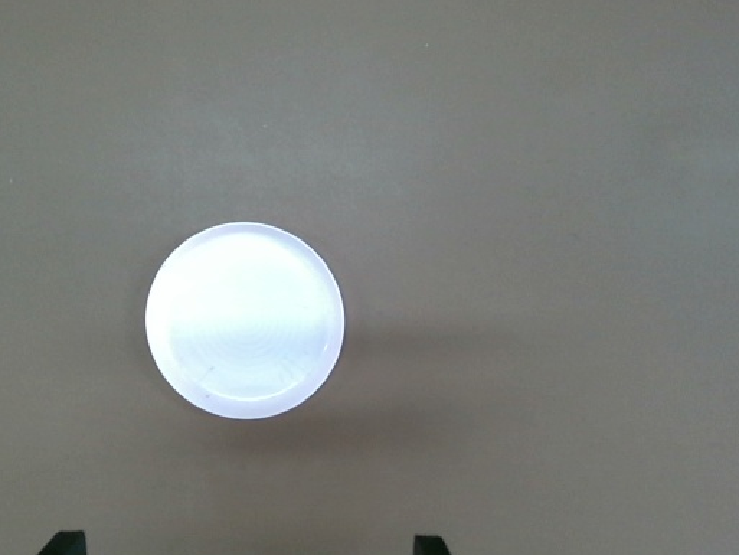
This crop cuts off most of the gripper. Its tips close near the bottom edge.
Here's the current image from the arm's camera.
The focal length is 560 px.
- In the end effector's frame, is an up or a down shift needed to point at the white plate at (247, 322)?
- Up
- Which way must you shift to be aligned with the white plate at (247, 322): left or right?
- Left
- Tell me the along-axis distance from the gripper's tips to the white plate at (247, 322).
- ~367 millimeters
